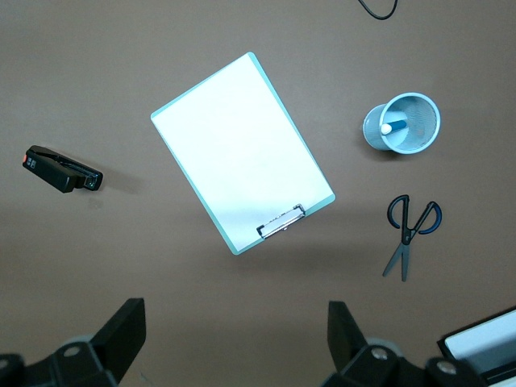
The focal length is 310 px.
**is the clipboard near column 228, row 131 over 30 centimetres wide**
No.

**Please estimate how far the blue marker near column 384, row 129 lies from the clipboard near column 228, row 131. A rough figure will do.**
~27 centimetres.

**the depth at the clipboard near column 228, row 131? A rough figure will do.**
~57 centimetres.

**Depth estimate for the blue marker near column 384, row 129, please. A rough figure will do.**
~45 centimetres.

